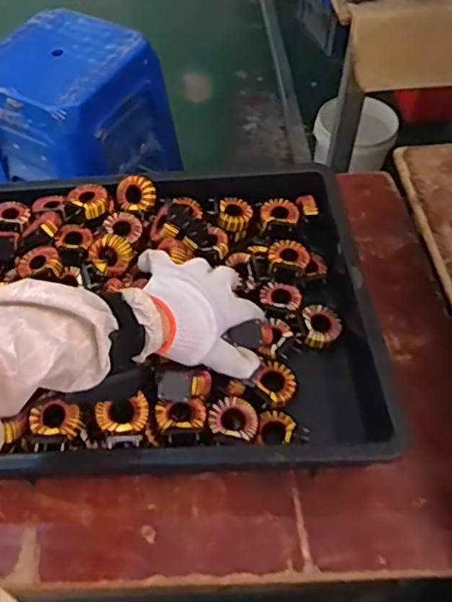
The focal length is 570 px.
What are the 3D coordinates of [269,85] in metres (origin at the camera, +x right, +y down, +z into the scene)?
(0.154, -0.801, 2.070)

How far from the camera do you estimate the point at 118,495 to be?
56.0 centimetres

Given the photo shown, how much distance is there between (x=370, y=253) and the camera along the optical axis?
2.422 ft

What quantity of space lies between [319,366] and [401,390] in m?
0.092

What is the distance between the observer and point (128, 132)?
3.826 ft

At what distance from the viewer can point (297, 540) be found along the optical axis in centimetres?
54.1

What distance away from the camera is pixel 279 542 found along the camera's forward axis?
0.538 meters

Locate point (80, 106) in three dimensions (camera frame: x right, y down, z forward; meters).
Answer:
(-0.271, -0.361, 0.997)

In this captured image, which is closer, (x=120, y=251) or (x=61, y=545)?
(x=61, y=545)

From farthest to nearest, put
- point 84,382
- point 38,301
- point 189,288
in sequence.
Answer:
point 189,288 → point 84,382 → point 38,301

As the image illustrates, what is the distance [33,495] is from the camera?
21.81 inches

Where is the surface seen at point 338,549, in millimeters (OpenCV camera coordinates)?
(97, 219, 541)

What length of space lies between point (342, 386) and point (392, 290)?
162mm

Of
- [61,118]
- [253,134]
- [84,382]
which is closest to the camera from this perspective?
[84,382]

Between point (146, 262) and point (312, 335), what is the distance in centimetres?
19.7

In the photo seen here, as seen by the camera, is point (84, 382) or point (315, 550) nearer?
point (84, 382)

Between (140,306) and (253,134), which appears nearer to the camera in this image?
(140,306)

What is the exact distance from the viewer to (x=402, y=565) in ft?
1.721

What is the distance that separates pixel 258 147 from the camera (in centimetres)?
190.7

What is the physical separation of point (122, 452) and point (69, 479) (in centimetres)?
9.5

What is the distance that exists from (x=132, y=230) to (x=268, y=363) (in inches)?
8.54

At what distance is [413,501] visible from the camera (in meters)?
0.571

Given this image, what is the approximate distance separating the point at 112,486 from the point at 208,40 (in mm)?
2274
